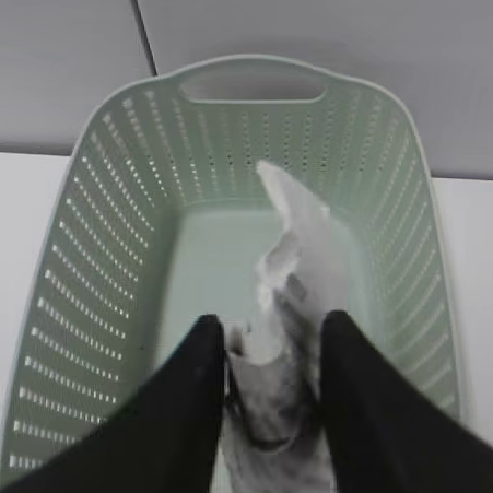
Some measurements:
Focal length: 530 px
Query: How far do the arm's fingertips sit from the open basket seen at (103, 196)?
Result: ~15.3 centimetres.
